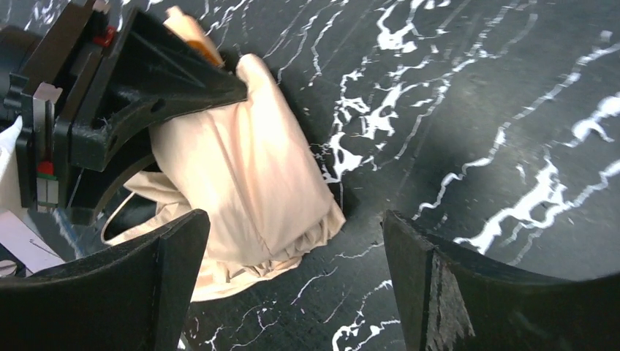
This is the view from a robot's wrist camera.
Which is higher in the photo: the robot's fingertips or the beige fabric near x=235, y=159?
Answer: the beige fabric near x=235, y=159
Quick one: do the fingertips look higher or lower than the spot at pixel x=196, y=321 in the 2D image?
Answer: higher
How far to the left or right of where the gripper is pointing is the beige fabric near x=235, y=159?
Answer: 3 cm to the left
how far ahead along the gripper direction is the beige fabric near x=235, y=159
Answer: around 4 cm
